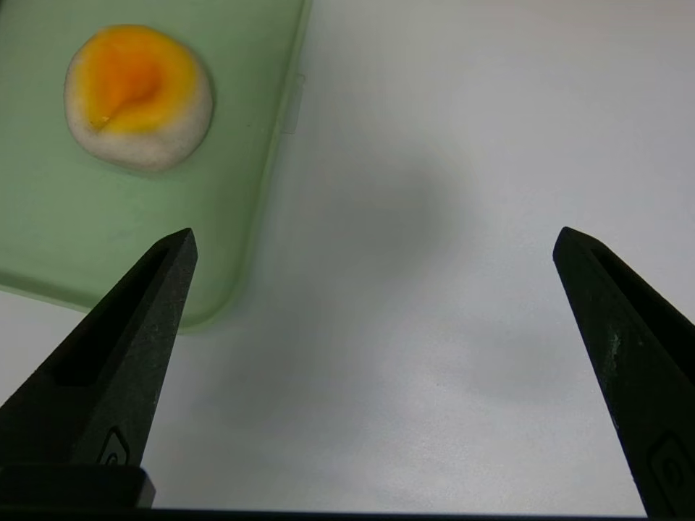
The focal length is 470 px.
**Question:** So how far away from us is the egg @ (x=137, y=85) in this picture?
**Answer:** approx. 208 mm

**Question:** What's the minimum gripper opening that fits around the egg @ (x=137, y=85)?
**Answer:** approx. 65 mm

